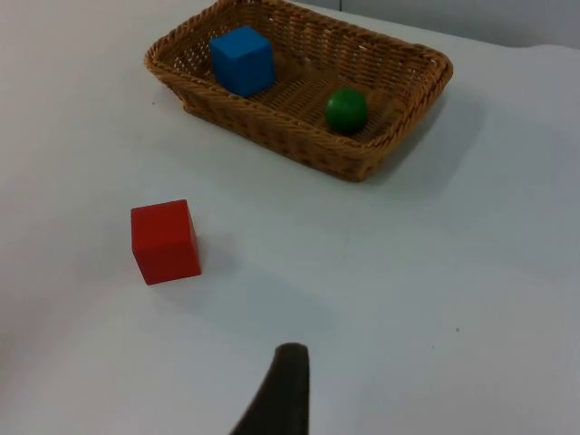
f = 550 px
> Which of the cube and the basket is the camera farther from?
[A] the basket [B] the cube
A
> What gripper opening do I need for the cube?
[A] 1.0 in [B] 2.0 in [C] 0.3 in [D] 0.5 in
B
